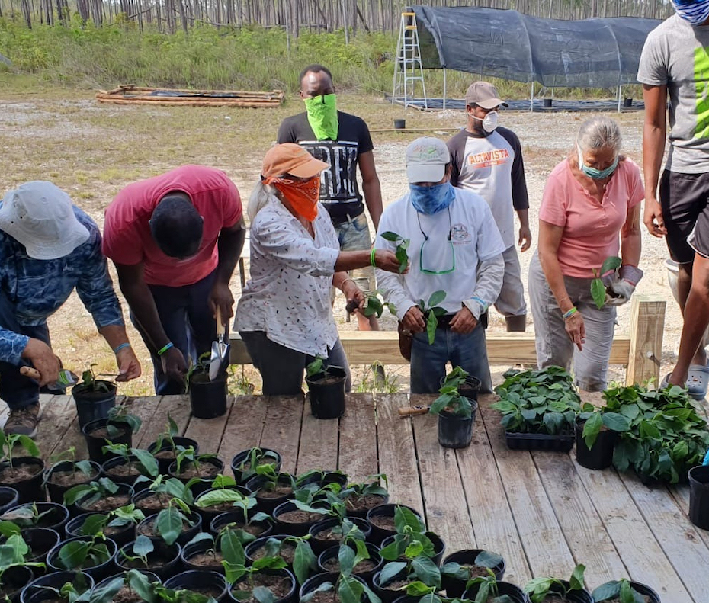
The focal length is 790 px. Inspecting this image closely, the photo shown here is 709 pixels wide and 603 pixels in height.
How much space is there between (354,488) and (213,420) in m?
1.07

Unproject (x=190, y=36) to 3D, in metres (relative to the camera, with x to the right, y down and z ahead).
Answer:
(-4.86, -7.90, 24.45)

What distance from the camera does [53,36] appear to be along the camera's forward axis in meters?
22.9

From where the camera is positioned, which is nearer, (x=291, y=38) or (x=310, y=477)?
(x=310, y=477)

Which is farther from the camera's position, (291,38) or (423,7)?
(291,38)

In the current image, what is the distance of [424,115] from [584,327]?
1396 cm

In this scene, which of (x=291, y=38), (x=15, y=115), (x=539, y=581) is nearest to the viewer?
(x=539, y=581)

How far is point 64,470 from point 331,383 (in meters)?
1.09

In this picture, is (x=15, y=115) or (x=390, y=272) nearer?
(x=390, y=272)

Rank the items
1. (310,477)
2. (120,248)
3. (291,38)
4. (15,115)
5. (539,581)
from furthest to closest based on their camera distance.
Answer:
(291,38) → (15,115) → (120,248) → (310,477) → (539,581)

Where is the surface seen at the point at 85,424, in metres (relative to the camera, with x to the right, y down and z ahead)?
(-1.12, 0.52, 3.37)

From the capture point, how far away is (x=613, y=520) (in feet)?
8.77

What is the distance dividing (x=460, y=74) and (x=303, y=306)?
19.7 metres

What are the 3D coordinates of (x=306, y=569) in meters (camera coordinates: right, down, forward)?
(-0.13, 0.76, 2.23)

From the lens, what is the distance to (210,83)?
2060 cm

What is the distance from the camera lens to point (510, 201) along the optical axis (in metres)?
4.38

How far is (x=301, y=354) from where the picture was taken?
359 centimetres

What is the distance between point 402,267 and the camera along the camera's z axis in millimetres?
3327

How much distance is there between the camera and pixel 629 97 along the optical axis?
20.5 metres

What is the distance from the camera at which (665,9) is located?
38.7m

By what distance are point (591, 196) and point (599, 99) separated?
18833 millimetres

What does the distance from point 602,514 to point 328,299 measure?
1.51m

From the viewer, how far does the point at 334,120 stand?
452 cm
